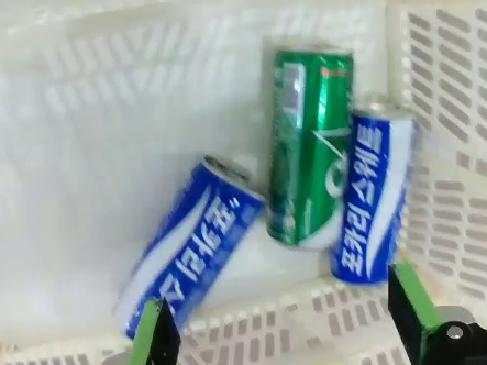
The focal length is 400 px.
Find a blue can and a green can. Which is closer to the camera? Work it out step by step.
Blue can: pixel (375, 194), depth ≈ 26.4 cm
Green can: pixel (306, 144), depth ≈ 23.8 cm
Depths: 23.8 < 26.4
Closer: green can
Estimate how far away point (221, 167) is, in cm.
26.2
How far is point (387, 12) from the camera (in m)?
0.264
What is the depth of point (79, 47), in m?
0.218
